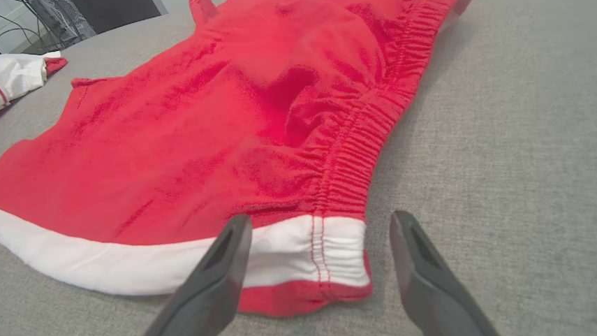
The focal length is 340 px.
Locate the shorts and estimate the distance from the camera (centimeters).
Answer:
(232, 123), 18.2 centimeters

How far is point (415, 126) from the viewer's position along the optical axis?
15.5cm

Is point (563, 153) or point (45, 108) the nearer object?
point (563, 153)

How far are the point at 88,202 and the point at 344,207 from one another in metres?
0.151

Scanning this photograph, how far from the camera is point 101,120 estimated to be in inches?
10.15

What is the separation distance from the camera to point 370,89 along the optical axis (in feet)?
0.495

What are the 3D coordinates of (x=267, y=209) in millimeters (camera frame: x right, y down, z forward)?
(-11, 15, 125)

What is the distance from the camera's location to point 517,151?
12.7 centimetres

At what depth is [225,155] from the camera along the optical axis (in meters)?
0.164

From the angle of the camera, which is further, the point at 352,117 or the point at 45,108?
the point at 45,108

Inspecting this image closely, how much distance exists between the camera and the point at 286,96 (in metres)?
0.170

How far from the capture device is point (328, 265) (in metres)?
0.110

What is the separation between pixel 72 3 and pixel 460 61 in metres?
1.282

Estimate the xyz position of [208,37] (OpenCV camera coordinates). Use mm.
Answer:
(-70, -102, 270)

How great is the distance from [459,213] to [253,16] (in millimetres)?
221

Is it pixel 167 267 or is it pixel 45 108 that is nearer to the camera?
pixel 167 267

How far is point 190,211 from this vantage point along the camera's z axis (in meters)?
0.147

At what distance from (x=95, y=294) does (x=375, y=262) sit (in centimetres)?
12.6
